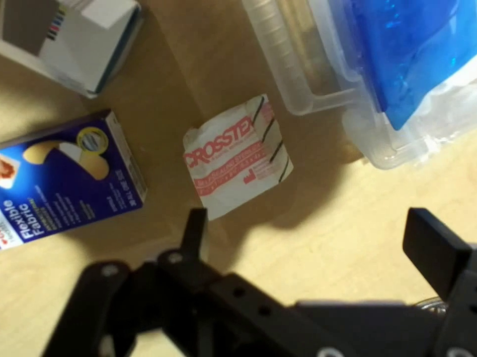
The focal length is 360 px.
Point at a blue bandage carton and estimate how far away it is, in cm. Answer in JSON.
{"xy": [54, 184], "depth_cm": 24.9}
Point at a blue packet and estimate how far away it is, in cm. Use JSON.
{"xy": [418, 54], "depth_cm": 24.0}
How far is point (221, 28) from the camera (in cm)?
25.2
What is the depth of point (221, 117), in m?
0.256
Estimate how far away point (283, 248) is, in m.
0.343
